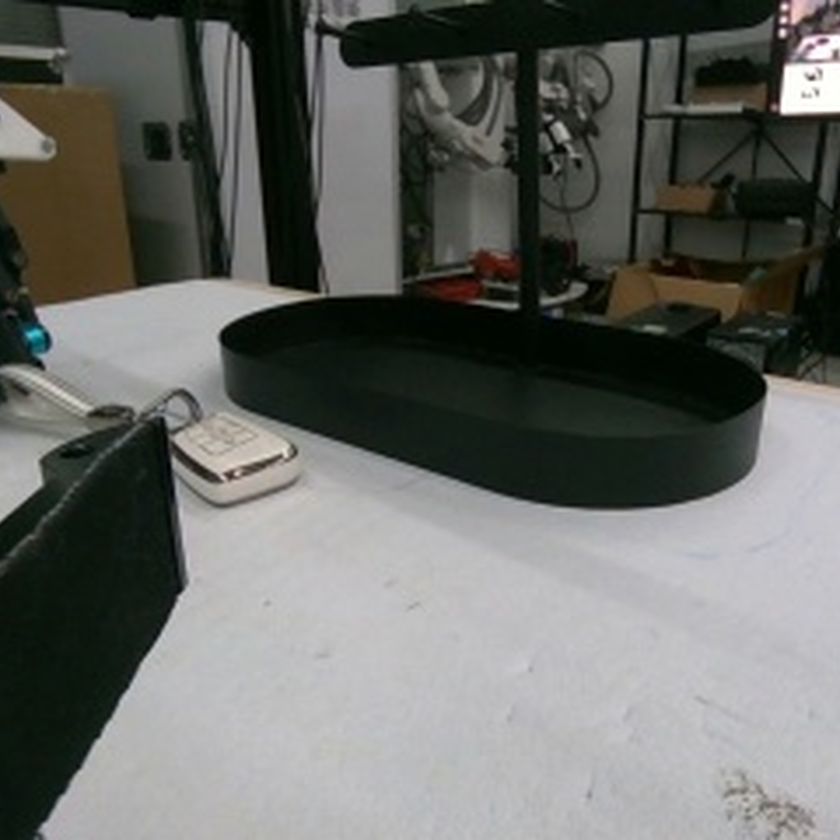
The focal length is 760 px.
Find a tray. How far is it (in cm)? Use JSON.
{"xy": [491, 397], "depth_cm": 40.5}
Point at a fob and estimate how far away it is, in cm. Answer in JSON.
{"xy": [229, 460], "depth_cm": 29.6}
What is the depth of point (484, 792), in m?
0.16
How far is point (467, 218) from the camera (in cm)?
337.9
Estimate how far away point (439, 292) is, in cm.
324.8
